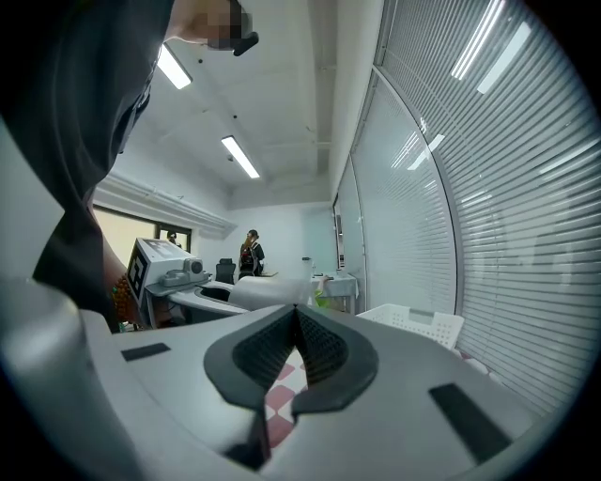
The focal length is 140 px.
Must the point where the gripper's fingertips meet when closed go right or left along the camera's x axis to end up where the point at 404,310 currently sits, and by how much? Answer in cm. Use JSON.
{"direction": "right", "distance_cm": 34.4}

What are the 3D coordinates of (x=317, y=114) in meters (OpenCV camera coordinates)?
(0.337, -2.305, 2.164)

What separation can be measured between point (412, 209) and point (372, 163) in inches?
27.49

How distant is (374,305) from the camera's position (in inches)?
48.65

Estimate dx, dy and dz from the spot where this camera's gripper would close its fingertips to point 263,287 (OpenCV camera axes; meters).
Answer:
(-0.034, 0.003, 0.045)

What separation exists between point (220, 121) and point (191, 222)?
2.245 meters

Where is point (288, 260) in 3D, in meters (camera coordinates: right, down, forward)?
(-0.291, 0.615, 3.674)

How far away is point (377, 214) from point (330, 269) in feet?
8.383

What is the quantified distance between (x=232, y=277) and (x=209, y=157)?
9.713 feet

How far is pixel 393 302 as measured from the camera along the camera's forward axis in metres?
0.882

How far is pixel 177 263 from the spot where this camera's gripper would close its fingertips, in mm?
155

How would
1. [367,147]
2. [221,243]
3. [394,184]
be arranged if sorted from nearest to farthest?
1. [394,184]
2. [367,147]
3. [221,243]

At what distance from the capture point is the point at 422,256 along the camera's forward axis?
0.611 meters

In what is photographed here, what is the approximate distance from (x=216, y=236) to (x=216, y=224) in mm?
364

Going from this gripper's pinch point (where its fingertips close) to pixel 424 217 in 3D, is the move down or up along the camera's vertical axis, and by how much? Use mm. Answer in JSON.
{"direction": "up", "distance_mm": 152}

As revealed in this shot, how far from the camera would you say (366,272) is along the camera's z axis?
4.819ft

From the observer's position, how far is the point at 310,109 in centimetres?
190.4

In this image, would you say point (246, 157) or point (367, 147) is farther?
point (246, 157)

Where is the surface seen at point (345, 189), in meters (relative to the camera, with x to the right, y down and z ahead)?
(0.766, -0.813, 2.283)

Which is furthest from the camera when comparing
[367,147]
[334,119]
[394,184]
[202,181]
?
[202,181]

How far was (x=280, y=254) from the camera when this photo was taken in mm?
3730

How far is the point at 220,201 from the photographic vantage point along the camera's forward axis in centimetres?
383.9

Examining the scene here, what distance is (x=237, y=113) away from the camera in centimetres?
189.4

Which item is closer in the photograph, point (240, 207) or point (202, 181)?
point (202, 181)

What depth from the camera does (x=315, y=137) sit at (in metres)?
2.590

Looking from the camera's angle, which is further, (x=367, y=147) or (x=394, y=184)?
(x=367, y=147)

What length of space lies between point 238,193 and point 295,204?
6.173ft
